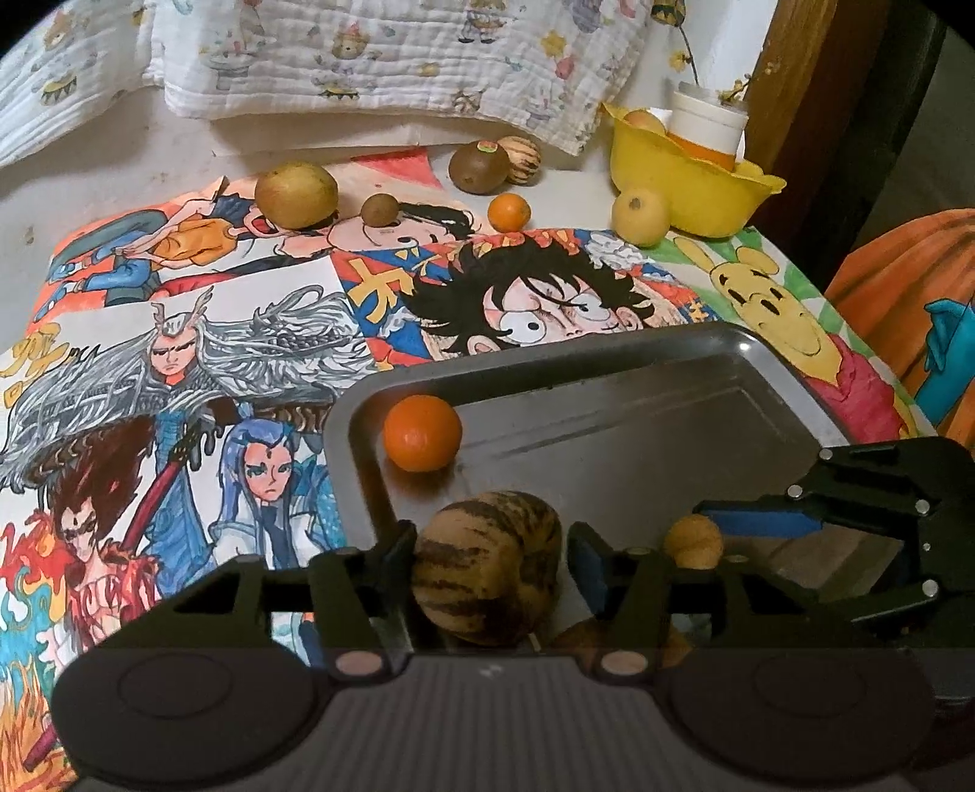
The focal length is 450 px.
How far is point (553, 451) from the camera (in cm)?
21.3
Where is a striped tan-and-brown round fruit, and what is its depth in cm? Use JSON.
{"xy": [485, 565], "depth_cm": 12.1}
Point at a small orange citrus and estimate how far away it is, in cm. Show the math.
Location: (421, 430)
Opposite edges: (382, 433), (461, 433)
Apparent size = 461 - 382 = 79 px
Physical size ~ 3.2 cm
Depth = focal length * physical size / apparent size = 450 * 3.2 / 79 = 18.2 cm
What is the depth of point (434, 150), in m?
0.396
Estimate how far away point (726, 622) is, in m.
0.068
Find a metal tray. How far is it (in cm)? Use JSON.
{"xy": [624, 430], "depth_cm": 23.0}
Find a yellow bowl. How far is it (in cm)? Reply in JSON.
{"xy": [712, 201], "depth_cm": 37.3}
